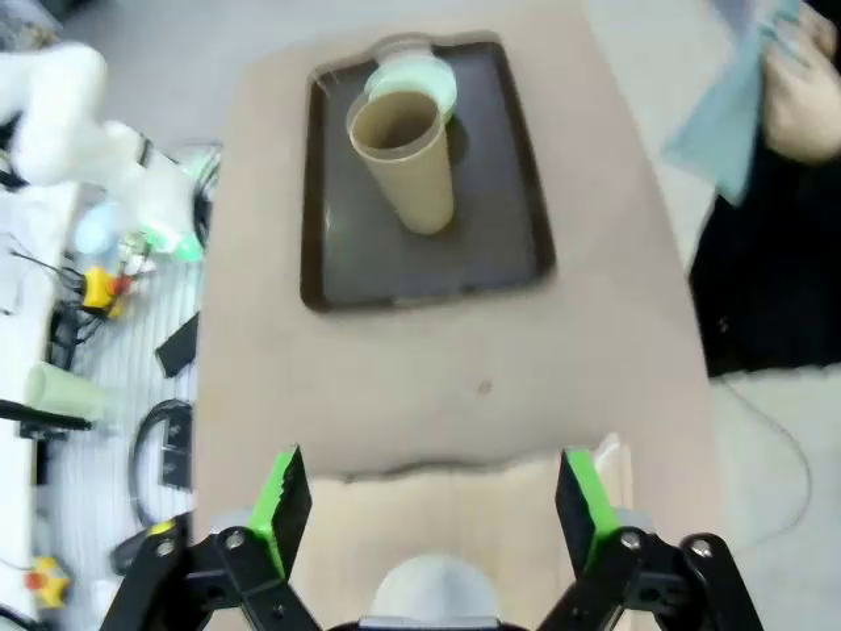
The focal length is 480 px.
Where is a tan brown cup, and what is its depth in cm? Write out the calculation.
Location: (396, 130)
Opposite edges: (373, 175), (446, 146)
Size in the image = √((446 − 373)² + (175 − 146)²) = 79 px
Actual size ≈ 7.2 cm
Depth = focal length × actual size / size in the image = 480 × 7.2 / 79 = 43.7 cm
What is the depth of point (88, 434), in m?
0.729
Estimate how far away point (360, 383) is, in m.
0.510
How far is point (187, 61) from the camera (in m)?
2.120
